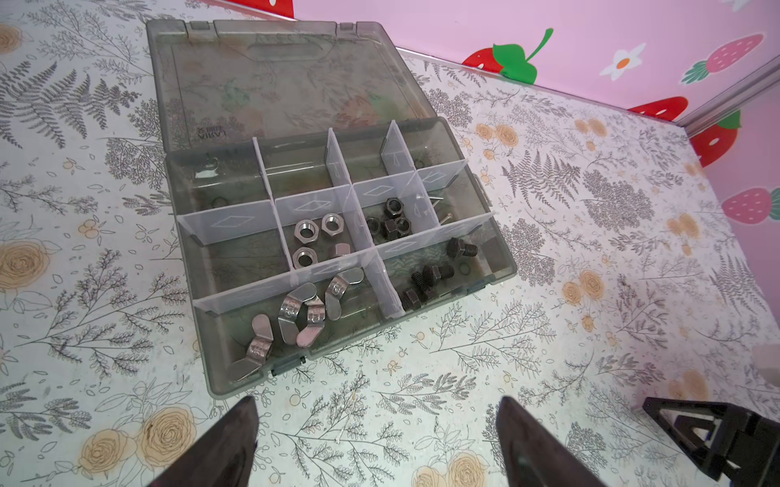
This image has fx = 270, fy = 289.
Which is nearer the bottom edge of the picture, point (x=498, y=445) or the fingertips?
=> Point (x=498, y=445)
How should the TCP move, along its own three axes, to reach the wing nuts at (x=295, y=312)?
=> Left by 7.7cm, down by 6.8cm, forward by 13.4cm
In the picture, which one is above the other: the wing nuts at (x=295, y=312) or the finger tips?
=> The wing nuts at (x=295, y=312)
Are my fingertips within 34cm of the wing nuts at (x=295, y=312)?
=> Yes
